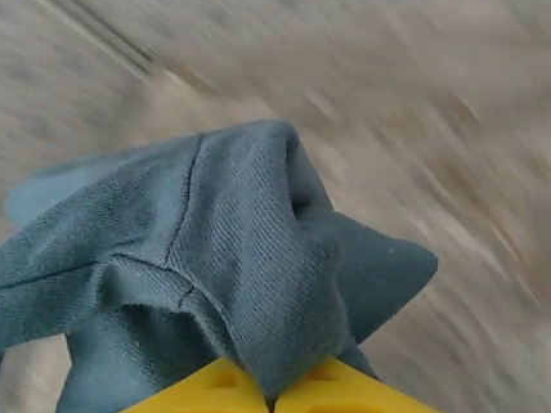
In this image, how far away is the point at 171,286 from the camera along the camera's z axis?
0.268 ft

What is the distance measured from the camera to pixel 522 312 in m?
0.341

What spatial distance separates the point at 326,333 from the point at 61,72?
2.424 ft

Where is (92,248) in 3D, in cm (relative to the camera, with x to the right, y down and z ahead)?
(-3.3, 0.8, 9.1)

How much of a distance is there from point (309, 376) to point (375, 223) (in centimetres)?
35.9

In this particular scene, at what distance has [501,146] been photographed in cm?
39.5

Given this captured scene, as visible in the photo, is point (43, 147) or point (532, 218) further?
point (43, 147)

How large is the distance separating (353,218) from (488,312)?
5.46 inches

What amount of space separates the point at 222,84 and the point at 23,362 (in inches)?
17.55

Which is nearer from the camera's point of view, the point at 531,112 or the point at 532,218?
the point at 532,218

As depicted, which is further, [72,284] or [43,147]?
[43,147]

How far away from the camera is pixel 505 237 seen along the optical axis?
0.366m

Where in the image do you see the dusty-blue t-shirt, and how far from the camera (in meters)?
[224,254], 0.083 meters

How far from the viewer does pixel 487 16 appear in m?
0.450

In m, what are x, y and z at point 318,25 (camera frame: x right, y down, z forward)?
(0.050, -0.212, 0.581)

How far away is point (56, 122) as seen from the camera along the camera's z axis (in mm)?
709

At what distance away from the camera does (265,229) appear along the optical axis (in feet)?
0.274

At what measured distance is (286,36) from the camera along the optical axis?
608 millimetres
